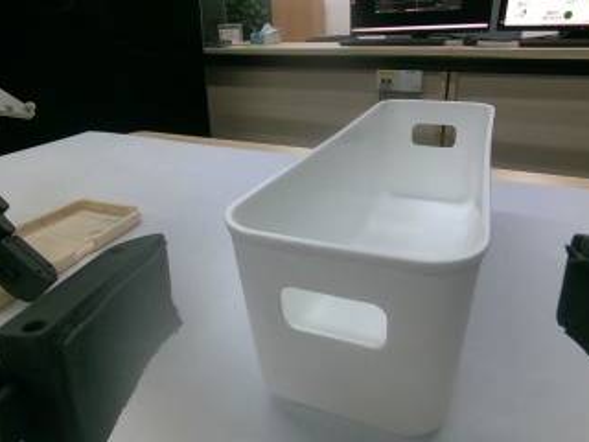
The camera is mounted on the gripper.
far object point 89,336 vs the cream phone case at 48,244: The cream phone case at 48,244
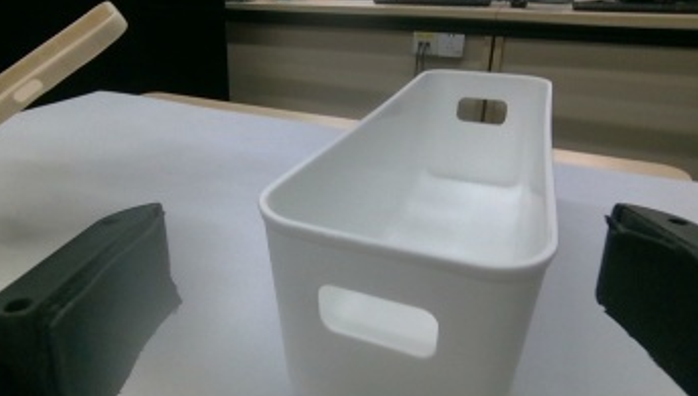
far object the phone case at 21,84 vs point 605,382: The phone case at 21,84
